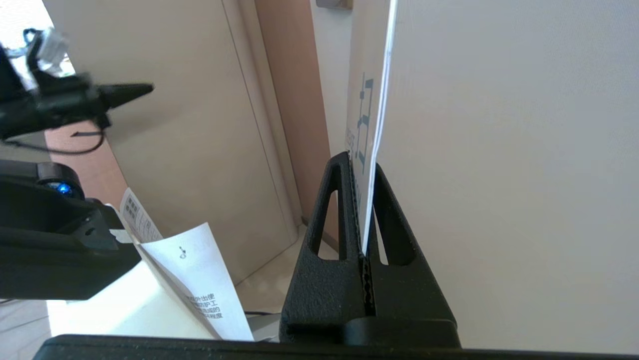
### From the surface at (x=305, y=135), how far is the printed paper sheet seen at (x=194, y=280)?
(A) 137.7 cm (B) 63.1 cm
(B) 63.1 cm

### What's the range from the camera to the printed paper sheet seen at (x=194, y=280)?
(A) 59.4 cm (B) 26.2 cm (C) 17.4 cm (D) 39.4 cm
(B) 26.2 cm

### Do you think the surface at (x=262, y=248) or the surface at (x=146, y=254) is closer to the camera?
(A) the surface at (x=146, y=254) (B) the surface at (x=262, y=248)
(A) the surface at (x=146, y=254)

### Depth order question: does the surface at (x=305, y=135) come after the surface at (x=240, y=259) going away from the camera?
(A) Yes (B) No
(B) No

